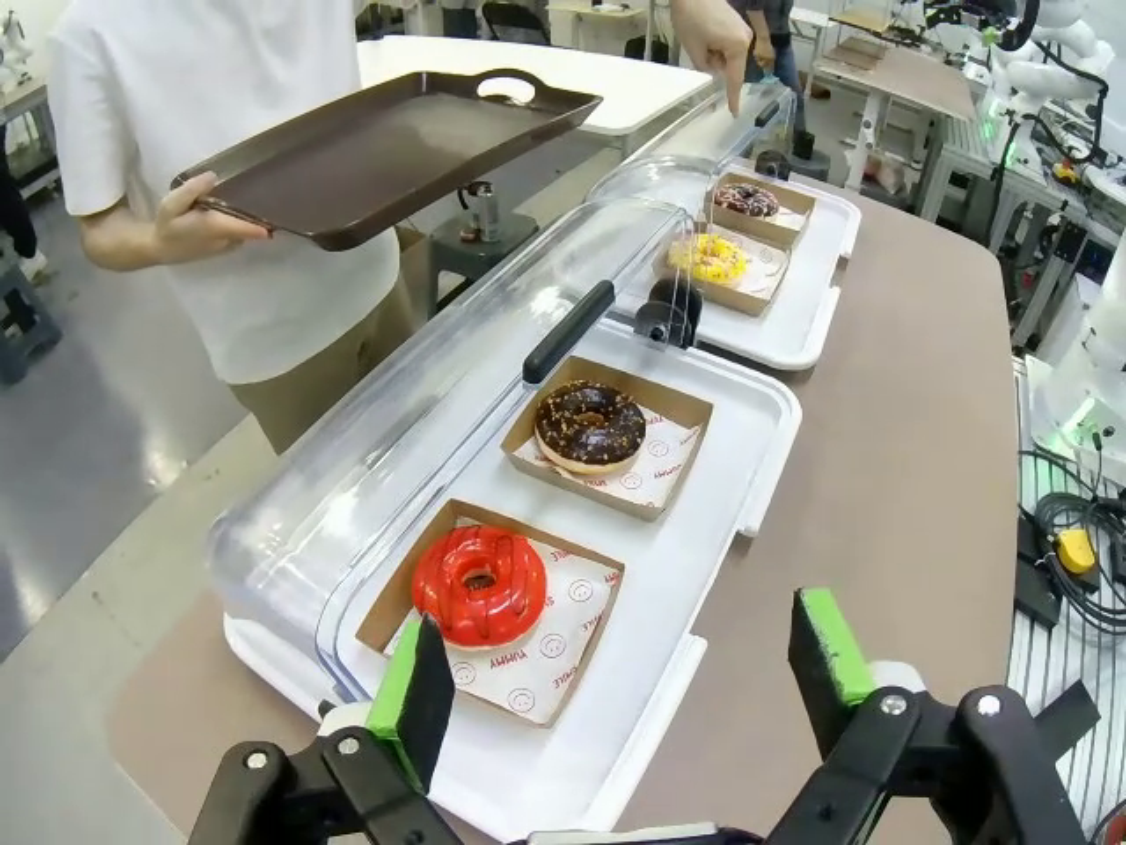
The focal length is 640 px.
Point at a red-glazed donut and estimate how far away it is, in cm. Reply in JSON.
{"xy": [482, 576], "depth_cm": 43.1}
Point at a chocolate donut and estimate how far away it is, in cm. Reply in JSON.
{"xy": [588, 423], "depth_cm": 52.4}
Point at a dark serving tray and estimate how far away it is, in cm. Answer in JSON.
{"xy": [416, 118], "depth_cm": 62.4}
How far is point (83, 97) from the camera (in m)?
0.420
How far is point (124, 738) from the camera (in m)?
0.350
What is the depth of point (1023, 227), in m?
2.155
